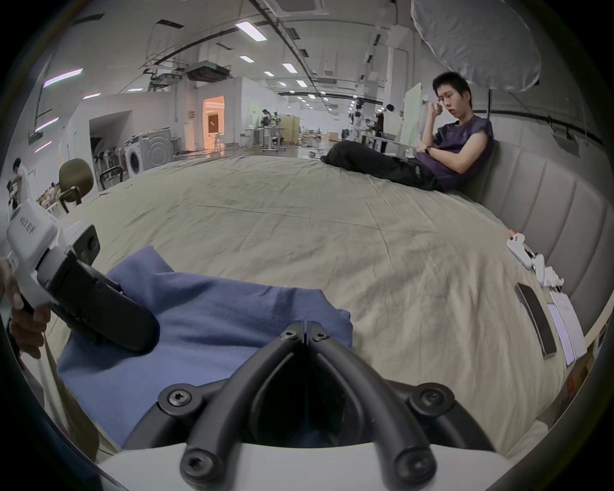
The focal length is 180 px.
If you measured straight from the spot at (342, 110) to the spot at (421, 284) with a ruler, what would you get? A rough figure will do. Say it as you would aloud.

seven hundred twenty-eight centimetres

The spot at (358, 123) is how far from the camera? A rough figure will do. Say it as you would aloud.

three hundred twenty-seven centimetres

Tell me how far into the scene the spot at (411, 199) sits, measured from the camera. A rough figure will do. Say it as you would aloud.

forty-eight centimetres

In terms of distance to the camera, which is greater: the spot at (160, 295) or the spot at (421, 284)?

the spot at (421, 284)

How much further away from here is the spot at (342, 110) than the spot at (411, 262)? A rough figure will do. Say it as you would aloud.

five hundred fifteen centimetres

